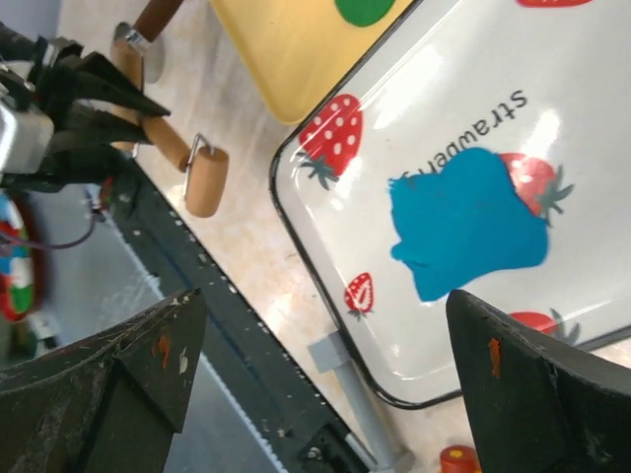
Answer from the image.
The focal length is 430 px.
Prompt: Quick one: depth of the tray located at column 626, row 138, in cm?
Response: Maybe 24.4 cm.

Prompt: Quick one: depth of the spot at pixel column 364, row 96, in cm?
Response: Maybe 35.7 cm.

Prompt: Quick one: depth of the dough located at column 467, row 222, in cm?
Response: Maybe 31.3 cm.

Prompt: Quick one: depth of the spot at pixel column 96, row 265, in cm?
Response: Maybe 73.5 cm.

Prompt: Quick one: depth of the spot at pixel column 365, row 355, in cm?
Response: Maybe 38.3 cm.

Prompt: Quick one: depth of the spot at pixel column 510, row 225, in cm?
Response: Maybe 29.4 cm.

